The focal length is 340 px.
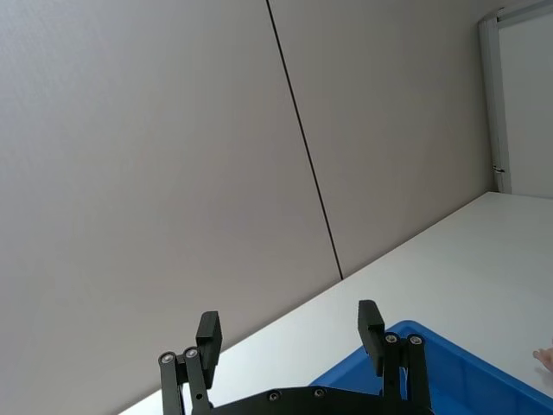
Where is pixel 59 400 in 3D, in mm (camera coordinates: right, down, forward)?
(-268, 243, 413)

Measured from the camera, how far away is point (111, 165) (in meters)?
0.41

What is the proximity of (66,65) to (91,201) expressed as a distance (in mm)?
156

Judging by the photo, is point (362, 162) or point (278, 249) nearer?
point (278, 249)

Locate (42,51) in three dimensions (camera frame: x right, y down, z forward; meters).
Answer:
(-0.257, -0.165, 0.368)

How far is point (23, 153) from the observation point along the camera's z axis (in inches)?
14.66

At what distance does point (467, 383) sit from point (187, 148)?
405 mm

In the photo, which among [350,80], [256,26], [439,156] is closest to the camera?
[256,26]

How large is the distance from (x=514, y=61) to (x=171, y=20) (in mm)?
602

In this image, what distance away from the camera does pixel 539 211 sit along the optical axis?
623mm

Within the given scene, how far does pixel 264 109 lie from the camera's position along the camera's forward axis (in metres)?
0.49

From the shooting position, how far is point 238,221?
1.644 ft

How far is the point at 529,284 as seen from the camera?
0.46 m

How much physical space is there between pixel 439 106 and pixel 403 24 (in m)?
0.17

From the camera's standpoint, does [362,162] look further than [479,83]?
No

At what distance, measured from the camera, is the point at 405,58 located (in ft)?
1.95

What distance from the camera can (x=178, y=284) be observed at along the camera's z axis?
1.544ft

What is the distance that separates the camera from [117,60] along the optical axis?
0.40 m

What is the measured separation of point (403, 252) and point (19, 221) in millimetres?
579

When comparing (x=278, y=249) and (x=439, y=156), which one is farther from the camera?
(x=439, y=156)

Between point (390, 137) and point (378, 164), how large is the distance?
5.5 centimetres

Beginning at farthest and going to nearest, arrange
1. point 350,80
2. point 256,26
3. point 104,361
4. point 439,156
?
point 439,156 > point 350,80 > point 256,26 > point 104,361

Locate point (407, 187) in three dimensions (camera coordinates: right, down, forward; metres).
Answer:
(0.246, -0.029, 0.646)
